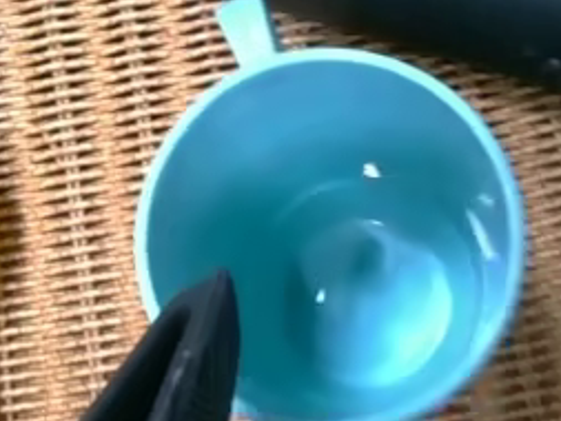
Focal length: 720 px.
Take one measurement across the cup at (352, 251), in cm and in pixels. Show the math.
True size: about 7.9 cm
Edge pixels: (152, 163), (511, 322)
Size in pixels = sqrt((511 - 152)^2 + (322 - 163)^2) = 393 px
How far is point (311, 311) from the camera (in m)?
0.235
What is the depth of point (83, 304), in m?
0.241
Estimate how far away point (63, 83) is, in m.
0.251
